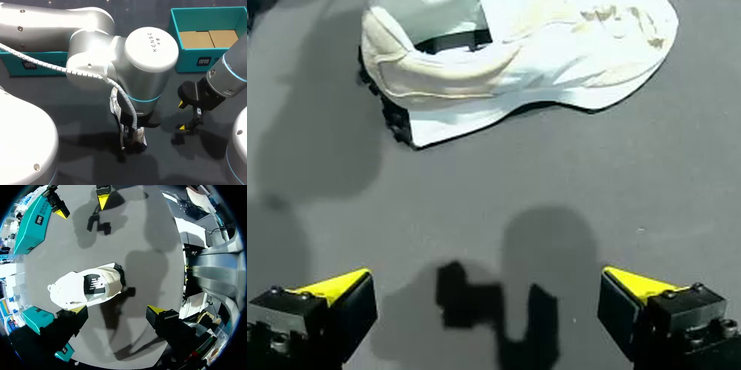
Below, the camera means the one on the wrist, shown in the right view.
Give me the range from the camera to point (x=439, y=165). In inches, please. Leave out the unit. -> 9.9
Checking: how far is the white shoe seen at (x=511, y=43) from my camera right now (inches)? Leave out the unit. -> 7.1
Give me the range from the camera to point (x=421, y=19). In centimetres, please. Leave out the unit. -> 21.2
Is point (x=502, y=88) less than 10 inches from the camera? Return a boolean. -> True
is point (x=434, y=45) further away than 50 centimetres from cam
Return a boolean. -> False
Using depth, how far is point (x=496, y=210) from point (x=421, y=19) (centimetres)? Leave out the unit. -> 15.8
